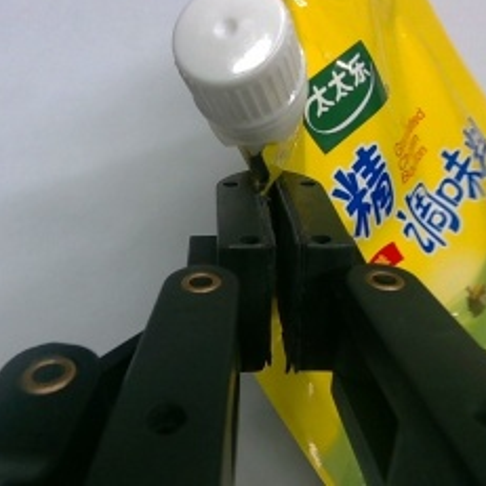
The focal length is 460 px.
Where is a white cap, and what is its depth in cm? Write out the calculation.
Position in the image: (243, 53)
Endpoints: (190, 91), (295, 38)
Size in pixels = √((295 − 190)² + (91 − 38)²) = 118 px
True size ≈ 2.2 cm
Distance = focal length × true size ÷ size in pixels = 460 × 2.2 ÷ 118 = 8.6 cm
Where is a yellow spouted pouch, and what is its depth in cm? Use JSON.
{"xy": [444, 203], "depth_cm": 13.2}
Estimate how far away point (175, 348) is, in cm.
6.3
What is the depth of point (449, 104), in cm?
14.5
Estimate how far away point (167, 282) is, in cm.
7.8
